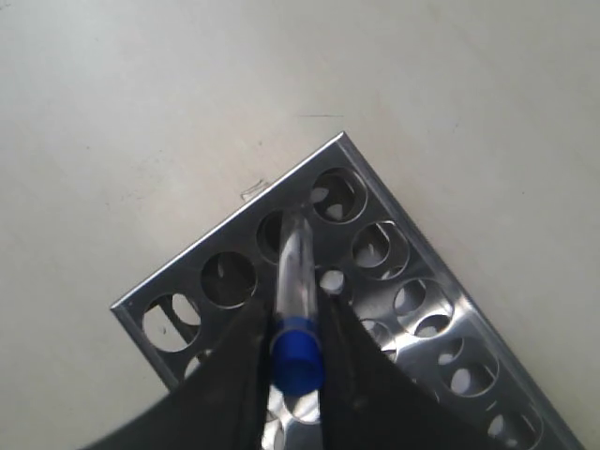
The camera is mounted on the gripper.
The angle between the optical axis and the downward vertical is 1°.
